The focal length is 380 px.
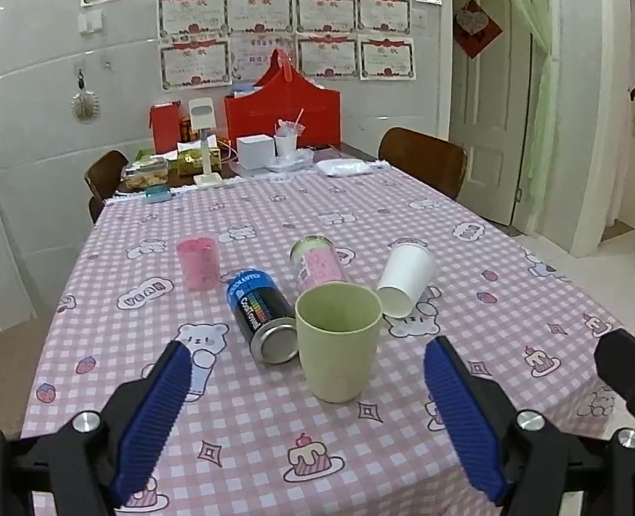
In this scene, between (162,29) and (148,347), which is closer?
(148,347)

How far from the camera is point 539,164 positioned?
2117 millimetres

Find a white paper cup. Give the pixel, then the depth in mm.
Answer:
(404, 277), 478 mm

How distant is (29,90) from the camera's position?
41.85 inches

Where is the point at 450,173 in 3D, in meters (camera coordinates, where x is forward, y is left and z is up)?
(1.049, -0.393, 0.245)

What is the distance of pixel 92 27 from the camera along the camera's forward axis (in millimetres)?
1055

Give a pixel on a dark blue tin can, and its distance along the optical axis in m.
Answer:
(261, 314), 0.400 m

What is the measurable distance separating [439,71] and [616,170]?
1.422 m

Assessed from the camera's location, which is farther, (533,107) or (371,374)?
(533,107)

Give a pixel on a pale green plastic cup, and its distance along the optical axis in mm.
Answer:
(337, 341), 315 mm

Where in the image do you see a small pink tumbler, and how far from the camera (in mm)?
[197,262], 524 mm

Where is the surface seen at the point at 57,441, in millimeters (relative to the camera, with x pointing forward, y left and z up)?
(62, 57, -41)

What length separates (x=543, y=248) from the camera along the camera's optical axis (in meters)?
2.232

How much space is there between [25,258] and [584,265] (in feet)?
10.238

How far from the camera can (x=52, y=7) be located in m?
0.945

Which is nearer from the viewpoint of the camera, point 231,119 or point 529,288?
point 529,288

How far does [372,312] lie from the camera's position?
35.7 cm

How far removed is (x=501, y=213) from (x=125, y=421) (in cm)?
281.0

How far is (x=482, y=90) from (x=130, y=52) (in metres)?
2.182

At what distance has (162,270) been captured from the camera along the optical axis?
600 millimetres

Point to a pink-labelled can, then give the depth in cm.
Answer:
(315, 261), 49.5 cm

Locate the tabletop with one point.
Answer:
(240, 449)

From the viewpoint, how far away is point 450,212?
80.6cm
